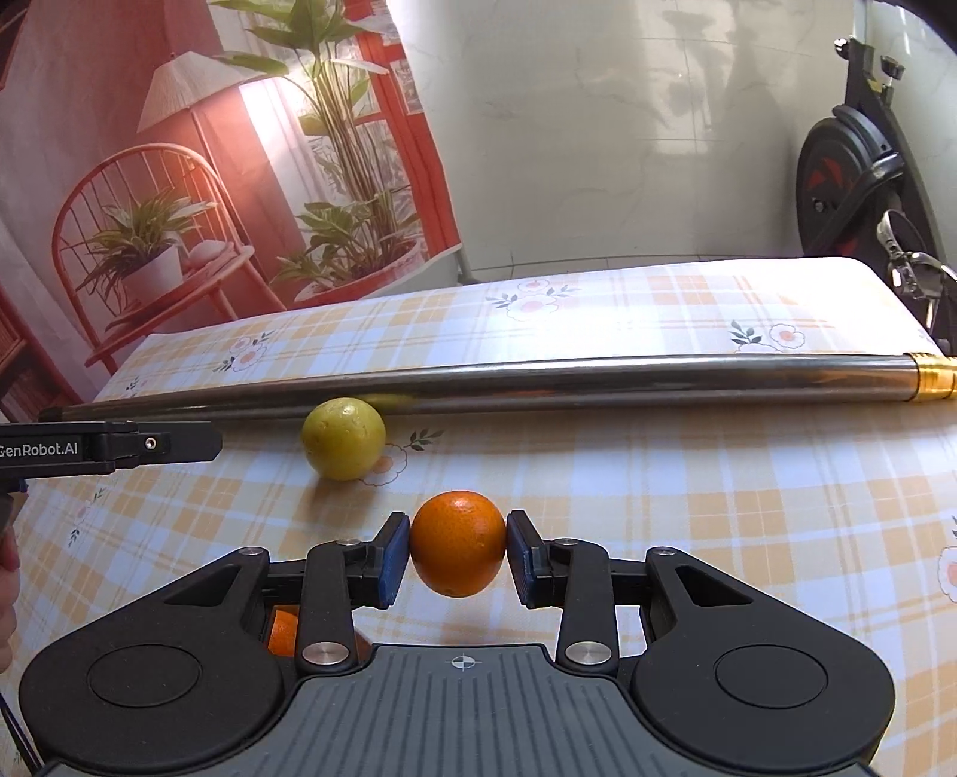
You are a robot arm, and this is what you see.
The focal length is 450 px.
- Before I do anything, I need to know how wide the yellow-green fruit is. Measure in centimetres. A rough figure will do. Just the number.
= 4
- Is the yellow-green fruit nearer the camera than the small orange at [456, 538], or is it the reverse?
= small orange
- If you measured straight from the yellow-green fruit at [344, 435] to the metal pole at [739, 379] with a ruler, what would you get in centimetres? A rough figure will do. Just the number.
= 21
